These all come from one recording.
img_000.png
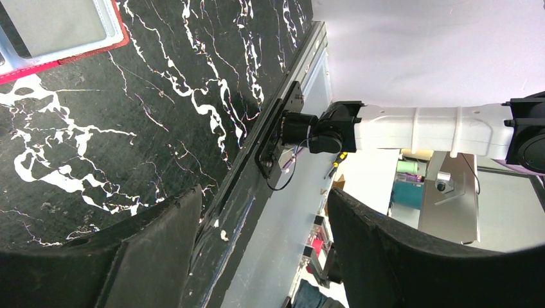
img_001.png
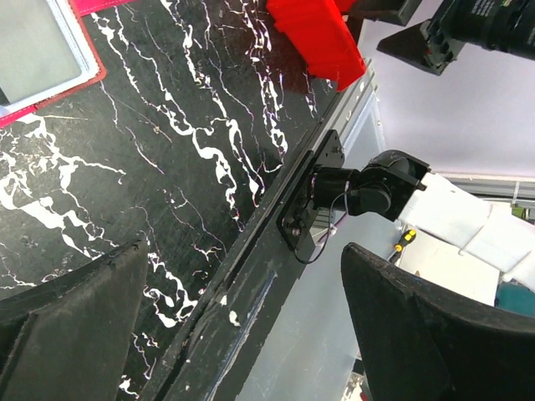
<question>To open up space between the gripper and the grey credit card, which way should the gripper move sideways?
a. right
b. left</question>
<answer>a.</answer>
